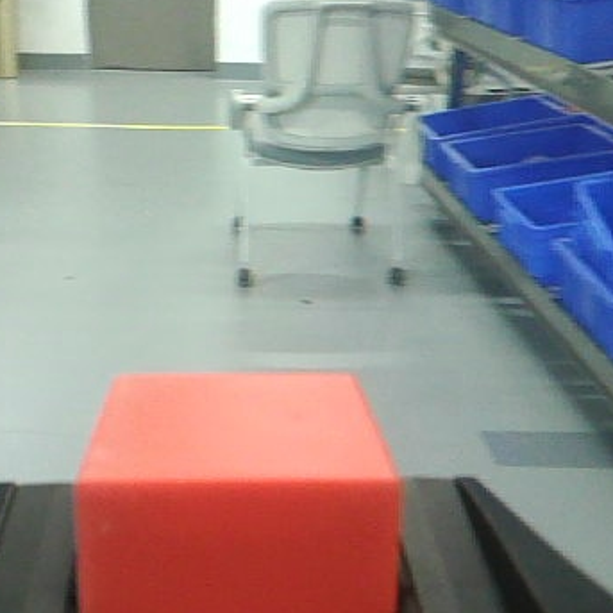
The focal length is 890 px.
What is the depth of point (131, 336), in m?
2.353
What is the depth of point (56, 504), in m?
0.108
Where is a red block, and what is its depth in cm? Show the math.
Position in the image: (240, 495)
Edges: (80, 564), (398, 560)
Span in pixels = √((398 - 80)² + (564 - 560)²) = 318 px
Physical span ≈ 3.4 cm
Distance from the camera = focal length · physical span / span in pixels = 890 · 3.4 / 318 = 9.5 cm
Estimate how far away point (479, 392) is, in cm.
211.7
